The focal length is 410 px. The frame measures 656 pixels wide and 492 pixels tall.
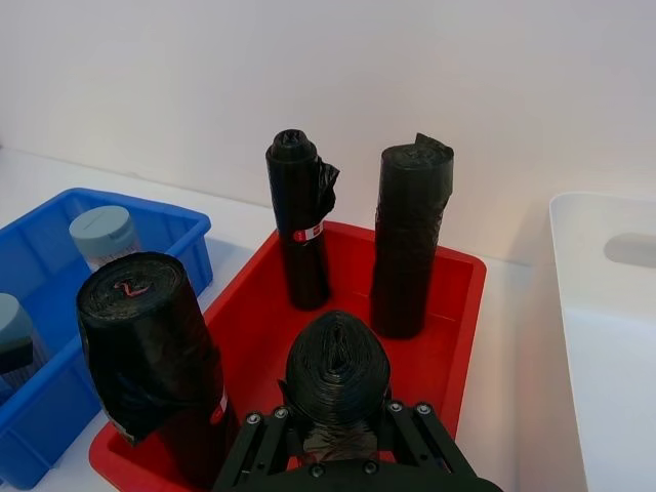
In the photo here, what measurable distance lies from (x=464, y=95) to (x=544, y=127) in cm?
7.1

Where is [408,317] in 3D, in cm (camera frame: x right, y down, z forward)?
(6.7, 5.7, 32.7)

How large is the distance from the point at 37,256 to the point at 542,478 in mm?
453

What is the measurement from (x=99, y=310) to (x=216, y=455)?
0.122 metres

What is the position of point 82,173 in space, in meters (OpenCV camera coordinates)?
(-0.360, -0.108, 0.593)

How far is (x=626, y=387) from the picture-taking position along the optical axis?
0.990ft

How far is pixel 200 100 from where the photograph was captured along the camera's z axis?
45.5cm

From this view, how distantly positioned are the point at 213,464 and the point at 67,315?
236 mm

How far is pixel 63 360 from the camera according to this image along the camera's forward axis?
0.841ft

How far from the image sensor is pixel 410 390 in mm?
308

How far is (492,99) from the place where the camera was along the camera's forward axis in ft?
1.107

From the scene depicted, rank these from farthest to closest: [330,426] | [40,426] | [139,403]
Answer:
[40,426] → [139,403] → [330,426]

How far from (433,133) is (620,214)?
0.165 m

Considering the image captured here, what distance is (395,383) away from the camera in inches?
12.39

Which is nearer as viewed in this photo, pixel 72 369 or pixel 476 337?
pixel 72 369

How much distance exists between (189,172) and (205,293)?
0.204 m

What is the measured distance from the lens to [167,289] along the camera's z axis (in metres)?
0.169

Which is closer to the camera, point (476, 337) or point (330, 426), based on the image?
point (330, 426)

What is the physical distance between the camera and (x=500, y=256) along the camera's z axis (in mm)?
425

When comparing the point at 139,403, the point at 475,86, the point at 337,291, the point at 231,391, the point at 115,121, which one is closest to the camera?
the point at 139,403

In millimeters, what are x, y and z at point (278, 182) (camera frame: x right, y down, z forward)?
(-34, -46, 294)

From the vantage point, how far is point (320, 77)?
38.5cm

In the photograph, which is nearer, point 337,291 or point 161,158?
point 337,291
